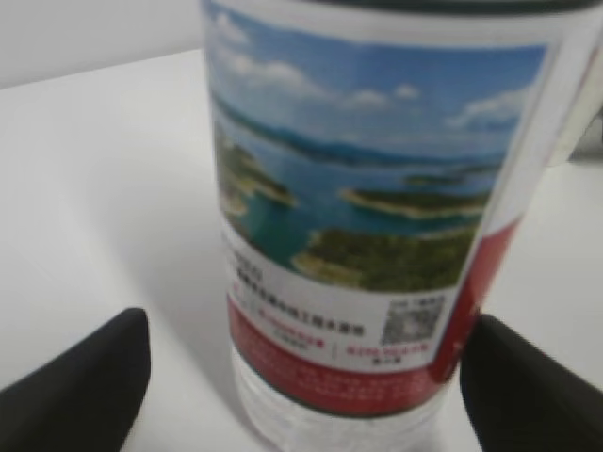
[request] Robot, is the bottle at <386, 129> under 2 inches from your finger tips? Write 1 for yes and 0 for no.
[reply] 0
